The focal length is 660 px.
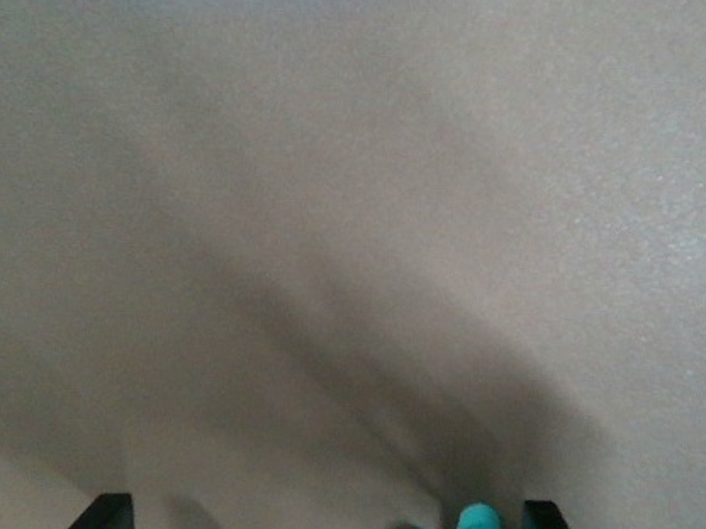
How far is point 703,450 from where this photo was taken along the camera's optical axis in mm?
140

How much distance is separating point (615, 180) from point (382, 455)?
79 millimetres

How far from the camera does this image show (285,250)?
0.468ft

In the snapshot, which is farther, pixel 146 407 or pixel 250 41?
pixel 146 407

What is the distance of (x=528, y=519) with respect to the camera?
139 millimetres

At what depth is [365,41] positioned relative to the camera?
0.131 metres

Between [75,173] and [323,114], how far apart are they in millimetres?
57

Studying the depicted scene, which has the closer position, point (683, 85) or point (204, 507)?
point (683, 85)

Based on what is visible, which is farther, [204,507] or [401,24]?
[204,507]

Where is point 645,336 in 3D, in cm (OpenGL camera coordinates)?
(6.2, -1.5, -13.6)

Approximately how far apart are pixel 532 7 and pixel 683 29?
29 millimetres

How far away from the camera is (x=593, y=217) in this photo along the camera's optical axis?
0.133 meters

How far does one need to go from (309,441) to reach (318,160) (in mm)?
64

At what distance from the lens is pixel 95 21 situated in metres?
0.138

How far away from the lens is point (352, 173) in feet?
0.450

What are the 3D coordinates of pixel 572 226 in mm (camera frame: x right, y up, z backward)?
(45, 8, -134)

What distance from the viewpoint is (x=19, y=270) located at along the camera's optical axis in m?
0.152

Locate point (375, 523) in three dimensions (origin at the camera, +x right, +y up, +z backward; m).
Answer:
(0.005, -0.062, -0.154)

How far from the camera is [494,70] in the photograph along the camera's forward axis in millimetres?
129

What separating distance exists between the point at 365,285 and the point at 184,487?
68mm

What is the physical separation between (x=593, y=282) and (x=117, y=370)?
109mm
